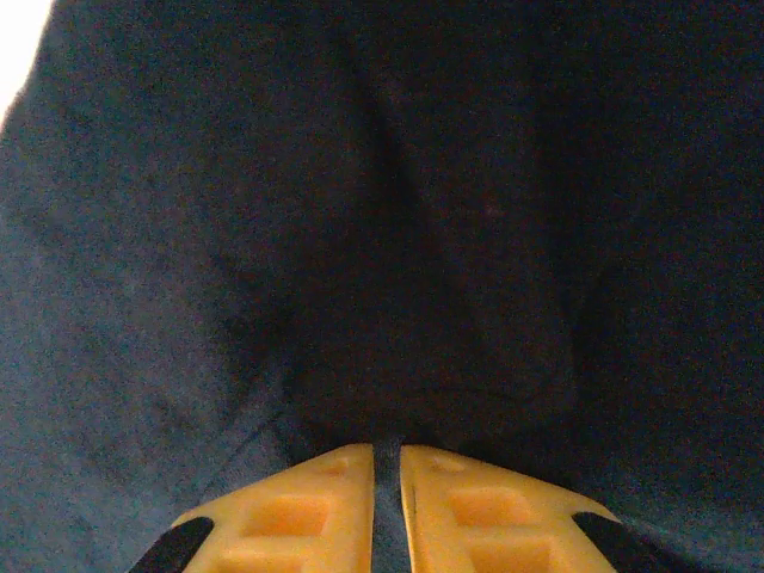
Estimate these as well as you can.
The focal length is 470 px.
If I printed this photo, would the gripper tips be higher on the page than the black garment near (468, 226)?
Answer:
no
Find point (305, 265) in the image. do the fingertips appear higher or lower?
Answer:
lower
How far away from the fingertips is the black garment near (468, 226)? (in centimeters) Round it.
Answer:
5
